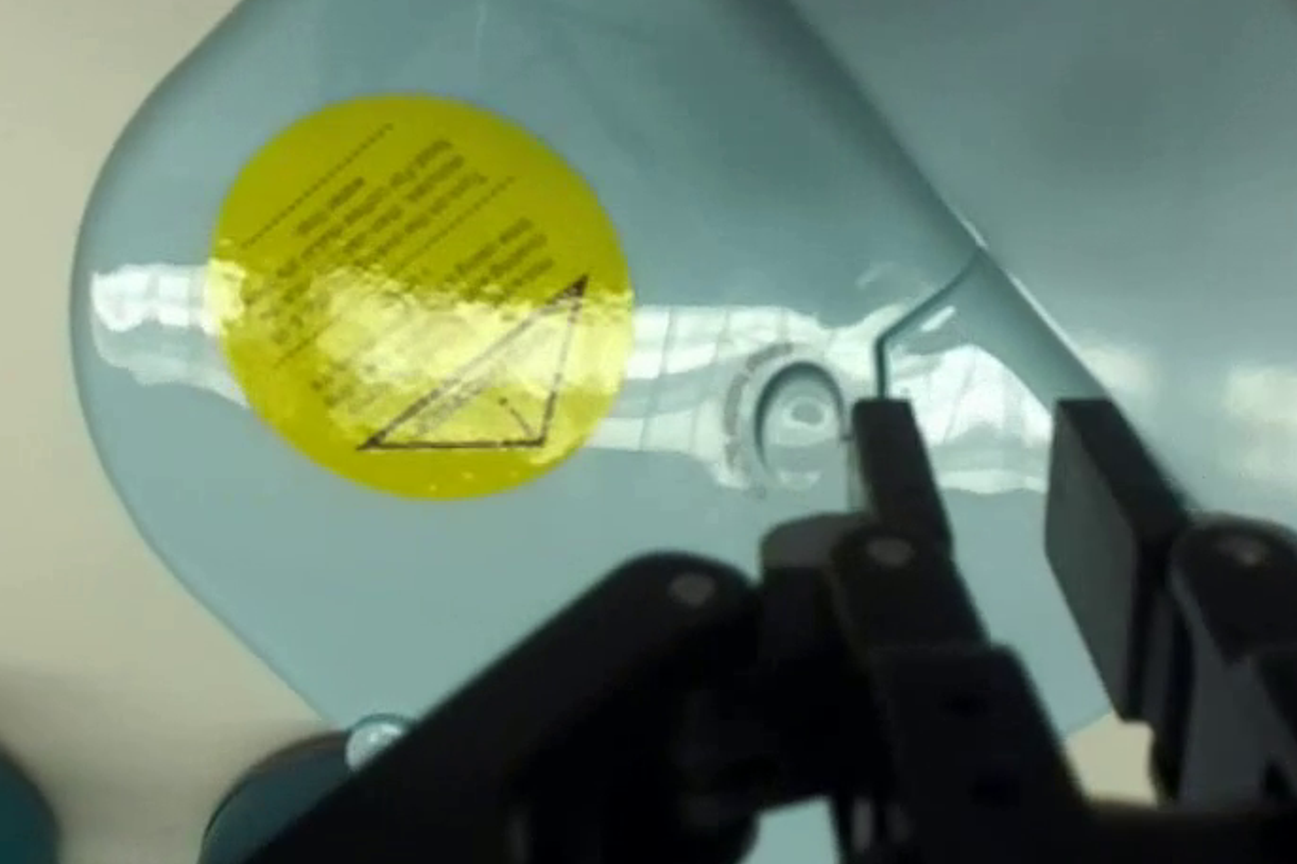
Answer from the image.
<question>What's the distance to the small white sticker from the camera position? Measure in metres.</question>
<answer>not in frame</answer>
